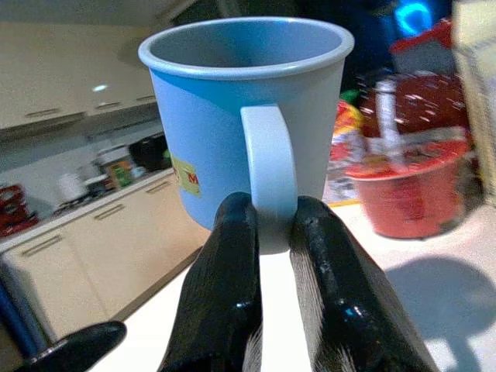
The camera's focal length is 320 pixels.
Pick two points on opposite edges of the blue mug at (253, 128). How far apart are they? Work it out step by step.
Physical size ≈ 7.5 cm
Endpoints: (158, 108), (329, 144)
Size in the image = √((329 - 158)² + (144 - 108)²) = 175 px
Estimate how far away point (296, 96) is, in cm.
10.6
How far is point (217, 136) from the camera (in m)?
0.114
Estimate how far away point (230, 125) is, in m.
0.110
